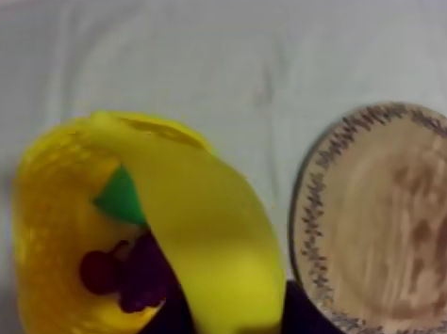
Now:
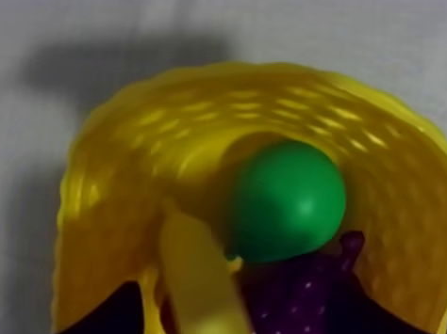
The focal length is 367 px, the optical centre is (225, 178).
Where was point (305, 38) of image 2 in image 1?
[156, 101]
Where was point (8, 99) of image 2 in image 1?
out of view
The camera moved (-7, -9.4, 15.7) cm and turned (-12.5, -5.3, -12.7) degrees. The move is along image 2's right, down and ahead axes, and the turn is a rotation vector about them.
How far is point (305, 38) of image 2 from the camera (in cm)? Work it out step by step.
Same point in image 1: (156, 101)
Lens distortion: too large to triangulate
Depth by eye ≈ 25.0 cm
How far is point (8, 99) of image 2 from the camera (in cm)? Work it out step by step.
Same point in image 1: out of view, so can't triangulate
Depth by eye ≈ 26.6 cm
